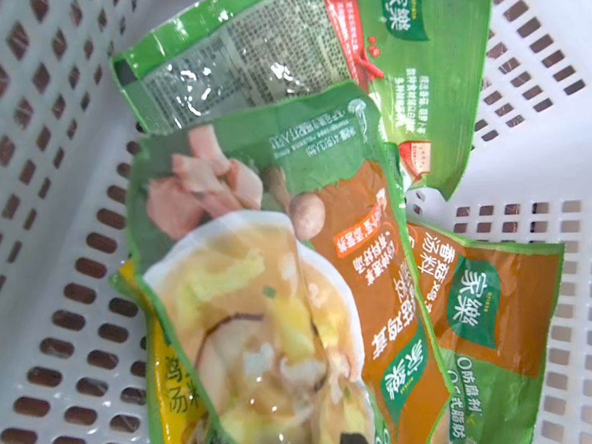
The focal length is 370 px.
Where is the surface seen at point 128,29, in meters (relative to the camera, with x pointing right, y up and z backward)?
(-0.064, 0.068, -0.144)

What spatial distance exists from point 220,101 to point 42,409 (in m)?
0.122

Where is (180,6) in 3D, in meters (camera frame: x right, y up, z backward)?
(-0.051, 0.089, -0.168)

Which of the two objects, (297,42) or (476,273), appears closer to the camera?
(297,42)

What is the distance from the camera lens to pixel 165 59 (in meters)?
0.140

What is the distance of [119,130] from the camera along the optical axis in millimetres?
148

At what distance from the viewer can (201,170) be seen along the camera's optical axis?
0.092 m

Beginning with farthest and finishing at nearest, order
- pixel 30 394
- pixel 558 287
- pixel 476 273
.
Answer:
1. pixel 476 273
2. pixel 558 287
3. pixel 30 394

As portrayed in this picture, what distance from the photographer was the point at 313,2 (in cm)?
15.5

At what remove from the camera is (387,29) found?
0.161 metres

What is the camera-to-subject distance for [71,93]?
0.117 meters

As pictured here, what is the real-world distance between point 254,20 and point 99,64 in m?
0.059

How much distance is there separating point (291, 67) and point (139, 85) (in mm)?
59

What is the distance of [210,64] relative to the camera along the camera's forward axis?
144mm

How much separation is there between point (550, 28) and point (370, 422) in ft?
0.543

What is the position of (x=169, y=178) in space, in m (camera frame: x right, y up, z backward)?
(-0.030, 0.010, -0.089)

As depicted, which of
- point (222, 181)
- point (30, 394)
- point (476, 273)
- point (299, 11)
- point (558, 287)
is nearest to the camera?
point (222, 181)

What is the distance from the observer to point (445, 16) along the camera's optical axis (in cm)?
14.6

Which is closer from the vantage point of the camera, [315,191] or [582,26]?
[315,191]

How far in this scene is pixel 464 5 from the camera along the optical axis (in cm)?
13.8

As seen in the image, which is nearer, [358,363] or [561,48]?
[358,363]

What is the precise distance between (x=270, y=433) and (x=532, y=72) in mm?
187

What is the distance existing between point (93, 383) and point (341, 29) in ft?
0.553
